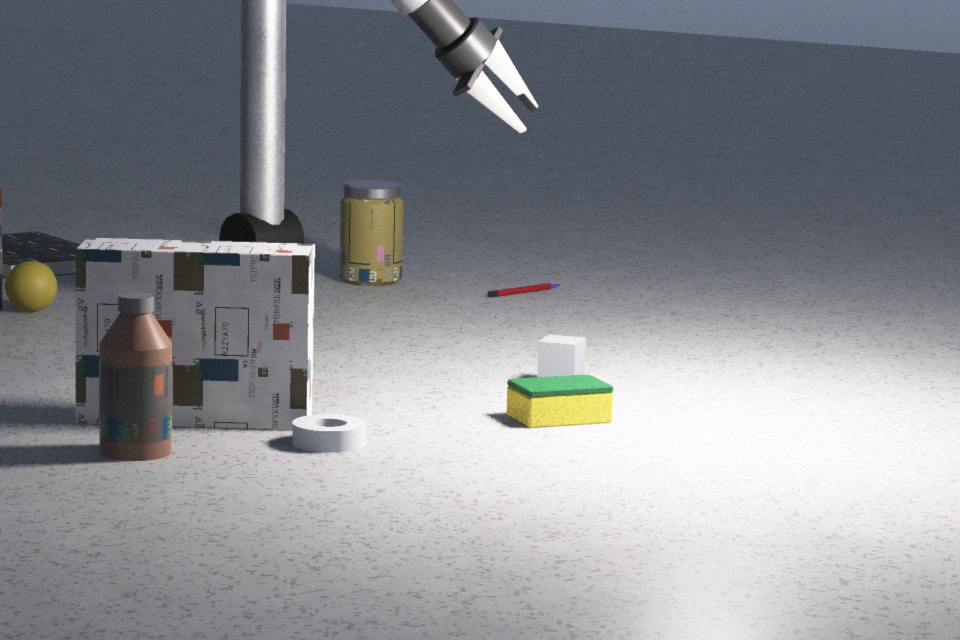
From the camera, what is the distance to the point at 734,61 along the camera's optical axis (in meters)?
6.329

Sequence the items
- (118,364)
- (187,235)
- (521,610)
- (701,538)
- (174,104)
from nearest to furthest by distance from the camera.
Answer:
(521,610) → (701,538) → (118,364) → (187,235) → (174,104)

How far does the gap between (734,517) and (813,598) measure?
21.6 centimetres

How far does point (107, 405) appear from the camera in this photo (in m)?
2.090

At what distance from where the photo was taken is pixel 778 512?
198.8 centimetres

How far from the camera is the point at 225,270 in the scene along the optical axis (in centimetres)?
218.8

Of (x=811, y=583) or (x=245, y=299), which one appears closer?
(x=811, y=583)

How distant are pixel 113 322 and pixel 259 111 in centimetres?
50.5

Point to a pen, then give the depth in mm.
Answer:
(521, 290), 2929 mm

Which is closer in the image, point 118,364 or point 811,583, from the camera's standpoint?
point 811,583

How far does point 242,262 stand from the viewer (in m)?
2.187

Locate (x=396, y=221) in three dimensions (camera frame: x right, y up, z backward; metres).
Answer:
(-0.100, 0.118, -2.948)

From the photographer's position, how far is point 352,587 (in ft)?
5.753

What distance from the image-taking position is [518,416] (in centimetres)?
227.0

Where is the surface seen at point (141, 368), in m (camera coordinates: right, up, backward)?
(-0.285, -0.041, -2.077)

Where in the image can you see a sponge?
(559, 401)

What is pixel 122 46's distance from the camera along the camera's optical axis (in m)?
6.236

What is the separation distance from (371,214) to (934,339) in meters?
0.680

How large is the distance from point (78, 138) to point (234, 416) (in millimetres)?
2190
